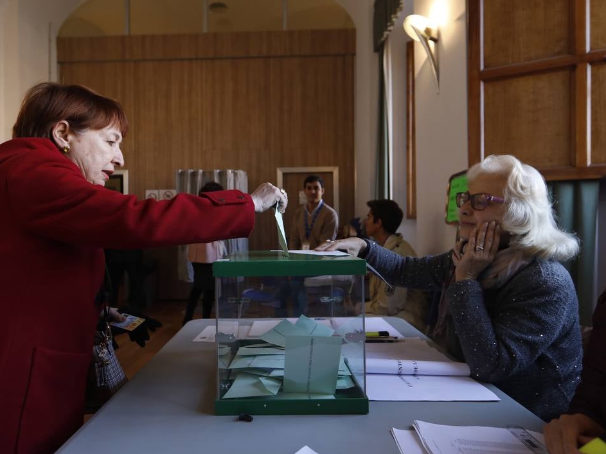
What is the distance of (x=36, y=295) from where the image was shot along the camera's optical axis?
88 centimetres

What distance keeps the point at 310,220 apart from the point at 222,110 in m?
2.48

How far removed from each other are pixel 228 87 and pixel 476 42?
4.49 meters

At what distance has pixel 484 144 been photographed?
2.52 m

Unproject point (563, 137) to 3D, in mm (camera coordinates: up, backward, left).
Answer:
(437, -2335, -1262)

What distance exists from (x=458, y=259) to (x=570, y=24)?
1613 mm

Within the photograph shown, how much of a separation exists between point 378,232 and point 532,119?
117 centimetres

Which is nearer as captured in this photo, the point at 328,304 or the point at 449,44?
the point at 328,304

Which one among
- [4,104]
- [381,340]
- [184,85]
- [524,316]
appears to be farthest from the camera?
[184,85]

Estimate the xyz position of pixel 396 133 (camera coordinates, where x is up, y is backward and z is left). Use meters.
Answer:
(0.97, -4.86, -0.97)

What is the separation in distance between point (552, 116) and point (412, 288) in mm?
1219

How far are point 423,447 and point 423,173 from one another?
3011mm

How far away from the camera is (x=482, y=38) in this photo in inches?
99.4

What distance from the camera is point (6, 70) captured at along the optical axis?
5346 mm

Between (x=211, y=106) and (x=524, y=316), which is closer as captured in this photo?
(x=524, y=316)

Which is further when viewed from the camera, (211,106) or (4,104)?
(211,106)

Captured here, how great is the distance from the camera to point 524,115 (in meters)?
2.42

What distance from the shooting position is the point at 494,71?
2476 mm

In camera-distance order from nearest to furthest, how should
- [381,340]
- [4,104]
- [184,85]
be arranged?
[381,340], [4,104], [184,85]

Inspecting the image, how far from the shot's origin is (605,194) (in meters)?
2.42

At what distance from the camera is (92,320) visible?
1.04 m

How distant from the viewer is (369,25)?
5507 mm

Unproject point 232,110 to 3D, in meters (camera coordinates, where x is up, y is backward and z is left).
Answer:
(1.67, -6.44, 1.01)
